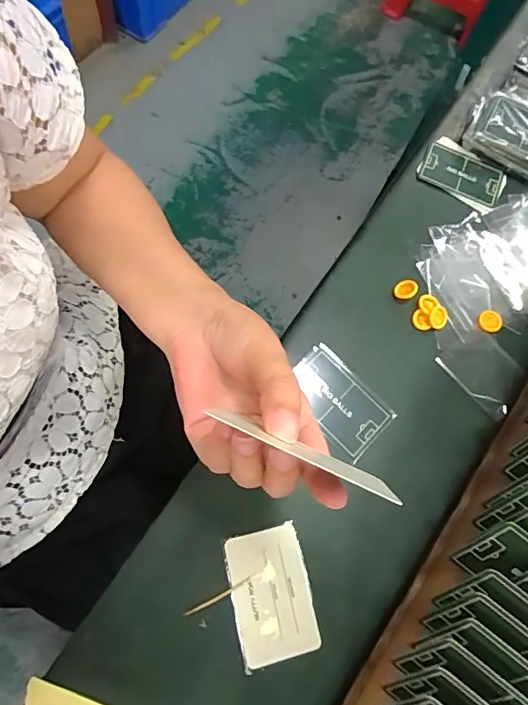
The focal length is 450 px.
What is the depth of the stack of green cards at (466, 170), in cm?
47.2
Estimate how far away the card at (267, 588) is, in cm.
32.7
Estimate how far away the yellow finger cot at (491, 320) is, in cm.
41.6
